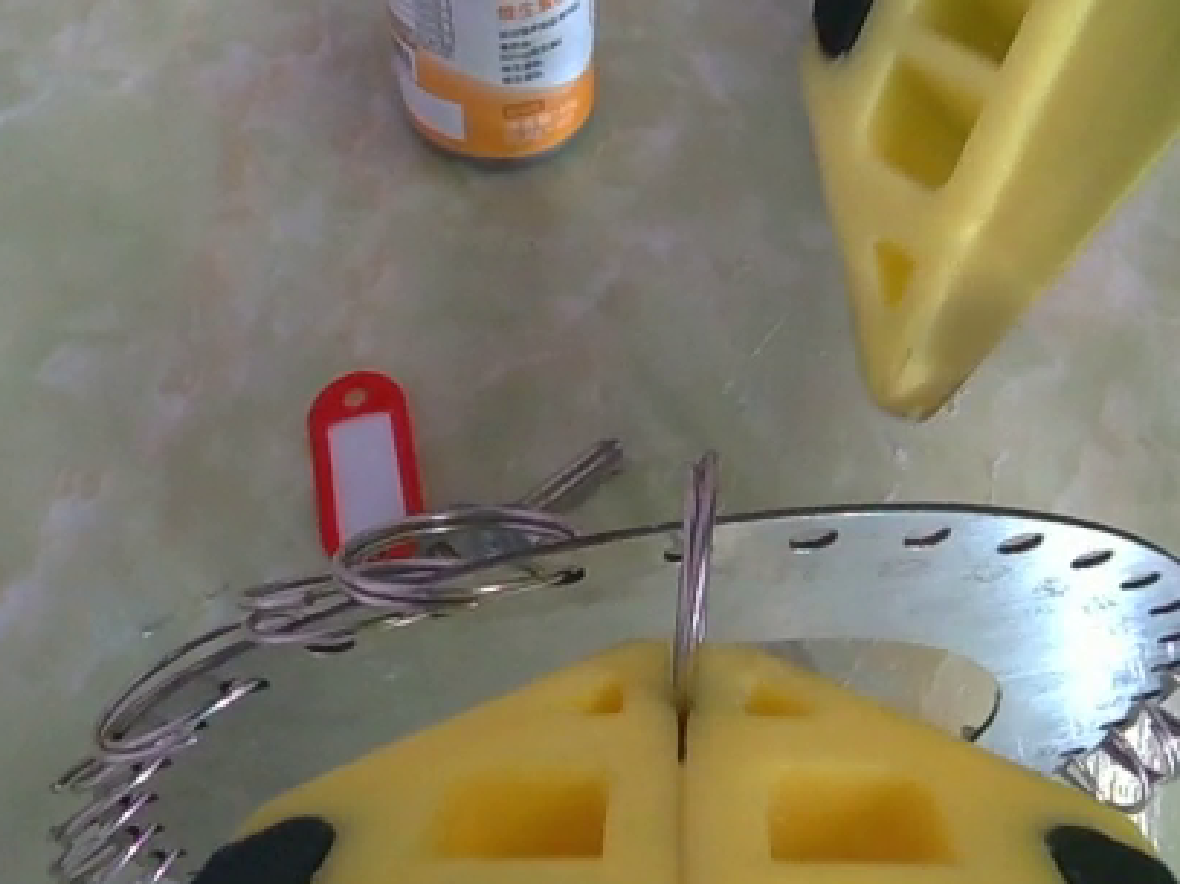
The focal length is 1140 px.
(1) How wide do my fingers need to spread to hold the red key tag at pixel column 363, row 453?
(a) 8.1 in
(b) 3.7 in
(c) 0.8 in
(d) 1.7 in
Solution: (c)
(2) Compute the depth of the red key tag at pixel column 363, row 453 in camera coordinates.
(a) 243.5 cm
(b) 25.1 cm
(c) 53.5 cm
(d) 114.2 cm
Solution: (b)
